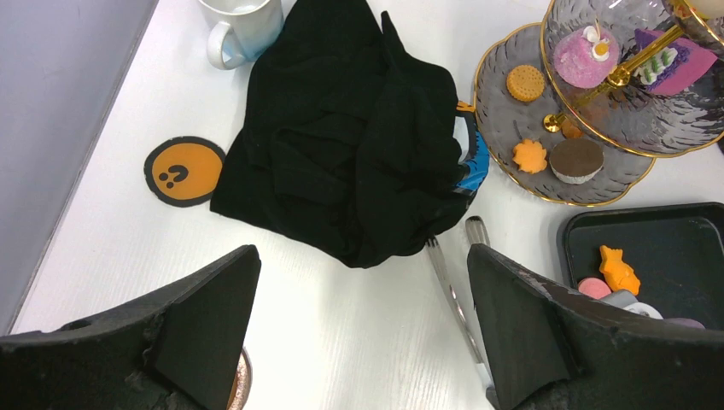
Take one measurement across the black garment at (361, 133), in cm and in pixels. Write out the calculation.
Real span ~ 25.1 cm
Opposite edges: (316, 246), (399, 40)
Span in the image = sqrt((399 - 316)**2 + (246 - 40)**2) = 222 px
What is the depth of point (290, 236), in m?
0.380
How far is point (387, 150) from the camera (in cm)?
35.9
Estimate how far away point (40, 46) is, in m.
0.360
